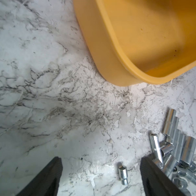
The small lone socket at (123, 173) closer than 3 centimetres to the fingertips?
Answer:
no
